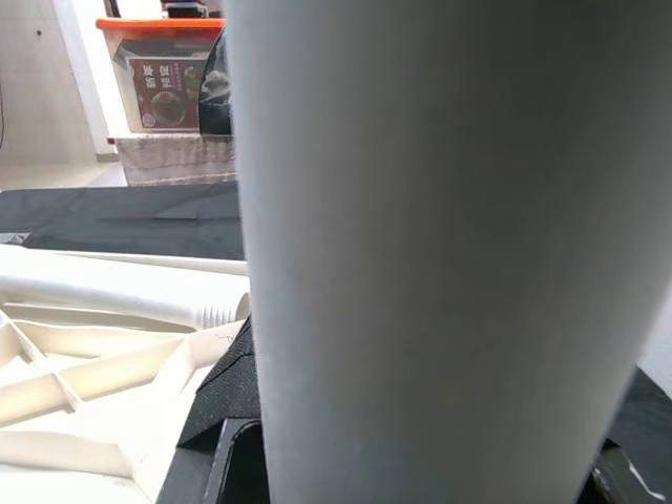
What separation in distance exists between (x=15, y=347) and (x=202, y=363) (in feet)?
0.51

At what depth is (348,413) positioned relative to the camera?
0.05 metres

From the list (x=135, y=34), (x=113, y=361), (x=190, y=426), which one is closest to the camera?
(x=190, y=426)

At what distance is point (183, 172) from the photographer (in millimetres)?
1119

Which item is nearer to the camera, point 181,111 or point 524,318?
point 524,318

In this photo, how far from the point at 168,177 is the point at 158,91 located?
21.7cm

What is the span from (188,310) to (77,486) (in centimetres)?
13.7

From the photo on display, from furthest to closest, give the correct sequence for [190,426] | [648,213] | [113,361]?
[113,361] → [190,426] → [648,213]

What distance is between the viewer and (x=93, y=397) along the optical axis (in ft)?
1.02

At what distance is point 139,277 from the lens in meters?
0.40

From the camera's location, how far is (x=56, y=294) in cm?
38.7

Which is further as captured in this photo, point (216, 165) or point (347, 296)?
point (216, 165)

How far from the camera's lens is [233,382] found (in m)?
0.07

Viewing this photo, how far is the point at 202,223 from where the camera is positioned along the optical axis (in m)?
0.61

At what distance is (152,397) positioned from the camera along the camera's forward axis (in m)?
0.31

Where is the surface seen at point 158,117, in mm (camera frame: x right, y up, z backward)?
(-472, 330, -1103)

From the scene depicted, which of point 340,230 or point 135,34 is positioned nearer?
point 340,230

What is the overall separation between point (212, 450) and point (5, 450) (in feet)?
0.98

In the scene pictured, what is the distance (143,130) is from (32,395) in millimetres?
963

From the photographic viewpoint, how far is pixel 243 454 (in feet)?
0.21

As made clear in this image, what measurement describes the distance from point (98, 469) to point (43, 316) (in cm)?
18.7

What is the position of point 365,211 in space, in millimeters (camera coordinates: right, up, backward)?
(3, 3, -43)

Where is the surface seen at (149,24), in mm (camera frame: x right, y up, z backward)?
(-456, 527, -1019)
